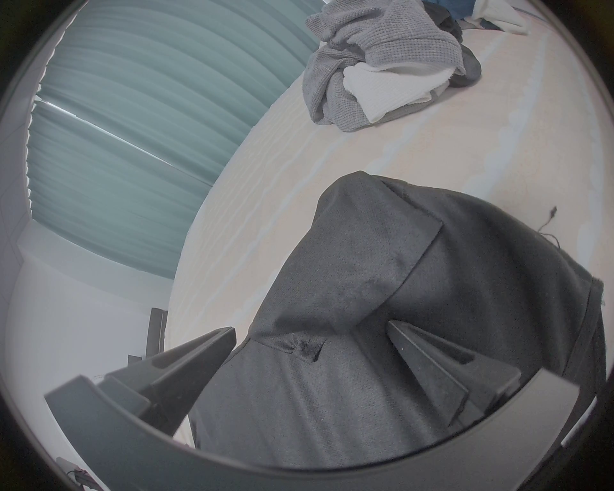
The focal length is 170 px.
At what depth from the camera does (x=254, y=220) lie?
259 millimetres

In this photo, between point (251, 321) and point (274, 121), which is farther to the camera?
point (274, 121)

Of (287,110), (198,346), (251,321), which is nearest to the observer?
(198,346)

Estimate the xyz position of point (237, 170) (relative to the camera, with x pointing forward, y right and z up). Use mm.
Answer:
(543, -249, 271)

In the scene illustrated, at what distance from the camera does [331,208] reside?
11.5 centimetres

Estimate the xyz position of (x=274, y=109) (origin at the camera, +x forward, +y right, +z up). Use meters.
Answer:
(0.594, -0.138, 0.592)

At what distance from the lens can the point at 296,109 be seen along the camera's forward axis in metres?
0.35

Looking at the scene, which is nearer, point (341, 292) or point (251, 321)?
point (341, 292)

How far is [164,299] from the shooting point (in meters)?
1.77

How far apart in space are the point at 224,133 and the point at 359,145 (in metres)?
1.35

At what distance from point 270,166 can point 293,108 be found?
0.766 feet

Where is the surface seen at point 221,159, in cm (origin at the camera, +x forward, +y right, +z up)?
(118.3, -69.7, 70.8)

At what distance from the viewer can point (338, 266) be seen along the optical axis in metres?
0.10

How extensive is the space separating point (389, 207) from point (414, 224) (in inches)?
0.70

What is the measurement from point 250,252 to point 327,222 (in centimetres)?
14.9

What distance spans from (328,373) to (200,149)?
1543 mm

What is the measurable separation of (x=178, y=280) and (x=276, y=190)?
90.0cm

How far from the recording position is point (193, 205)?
1386 mm

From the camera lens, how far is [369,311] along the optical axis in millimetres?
88

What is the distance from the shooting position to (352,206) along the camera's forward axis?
0.341ft

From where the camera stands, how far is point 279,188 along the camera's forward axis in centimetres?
23.5

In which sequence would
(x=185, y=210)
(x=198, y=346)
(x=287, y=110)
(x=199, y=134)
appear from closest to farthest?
(x=198, y=346)
(x=287, y=110)
(x=199, y=134)
(x=185, y=210)
